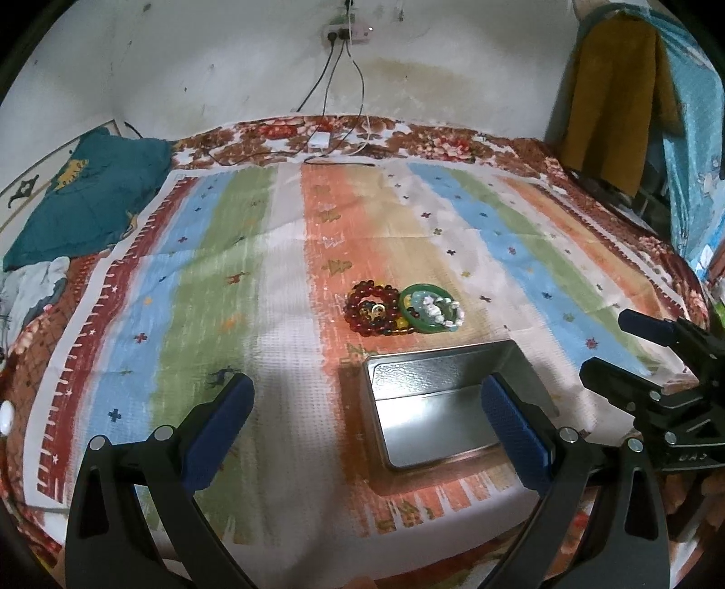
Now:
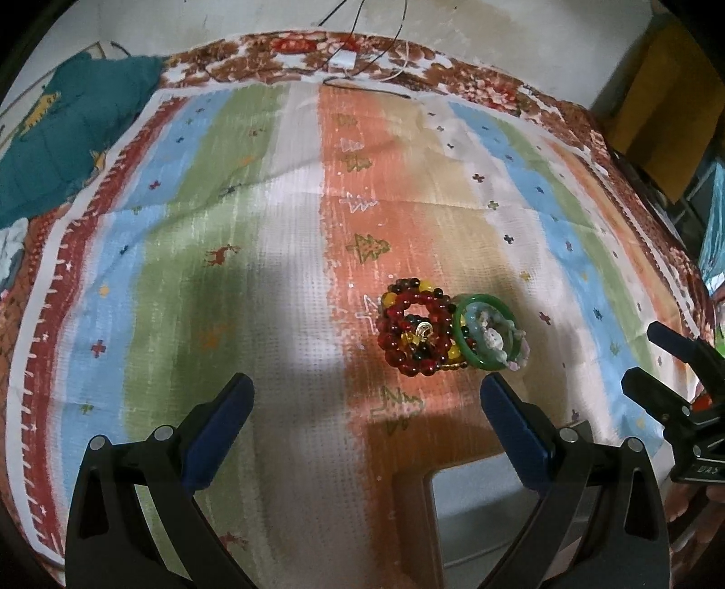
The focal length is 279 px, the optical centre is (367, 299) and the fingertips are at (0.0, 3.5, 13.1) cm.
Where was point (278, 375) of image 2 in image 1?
[273, 340]
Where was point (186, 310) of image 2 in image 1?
[211, 309]
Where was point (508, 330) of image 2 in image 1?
[446, 304]
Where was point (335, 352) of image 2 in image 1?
[313, 323]
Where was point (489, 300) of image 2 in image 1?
[430, 288]
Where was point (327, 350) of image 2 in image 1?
[308, 323]
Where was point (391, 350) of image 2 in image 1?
[353, 321]
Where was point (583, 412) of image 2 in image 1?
[535, 362]
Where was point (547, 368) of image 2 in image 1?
[488, 330]
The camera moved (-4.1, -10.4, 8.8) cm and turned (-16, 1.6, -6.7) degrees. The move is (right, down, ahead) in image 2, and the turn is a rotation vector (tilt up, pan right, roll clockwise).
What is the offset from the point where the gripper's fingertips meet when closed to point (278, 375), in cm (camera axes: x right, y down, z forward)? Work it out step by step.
In image 1: (273, 340)
Lens distortion: small
Without the rotation = (273, 340) rotated by (16, -1.6, 6.7) degrees = (264, 250)
Shift in y = 250 - 375 = -125 px
Pixels from centre = 250 - 299 = -49 px
Depth = (focal length * move down - pixels from centre * move ahead) / shift = (279 * (-10.4) - (-49) * 8.8) / (-125) = (-2901.6 - (-431.2)) / (-125) = -2470.4 / (-125) = 19.8 cm
Right of the camera: about -6.7 cm
Down from the camera: about 5.7 cm
Offset = (right, down, depth) - fingertips = (-6.7, 5.7, 19.8) - (0.0, 3.5, 13.1) = (-6.7, 2.2, 6.7) cm
If I closed now, would that point be between the fingertips? no
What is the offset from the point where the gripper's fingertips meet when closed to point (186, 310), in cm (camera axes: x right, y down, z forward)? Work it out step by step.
In image 1: (211, 309)
Lens distortion: large, but it has little effect on this depth
Without the rotation = (211, 309) rotated by (16, -1.6, 6.7) degrees = (199, 209)
Shift in y = 209 - 310 = -101 px
Pixels from centre = 209 - 299 = -90 px
Depth = (focal length * move down - pixels from centre * move ahead) / shift = (279 * (-10.4) - (-90) * 8.8) / (-101) = (-2901.6 - (-792)) / (-101) = -2109.6 / (-101) = 20.9 cm
Right of the camera: about -16.1 cm
Down from the camera: about 1.0 cm
Offset = (right, down, depth) - fingertips = (-16.1, 1.0, 20.9) - (0.0, 3.5, 13.1) = (-16.1, -2.5, 7.8) cm
If I closed now, would that point be between the fingertips? no
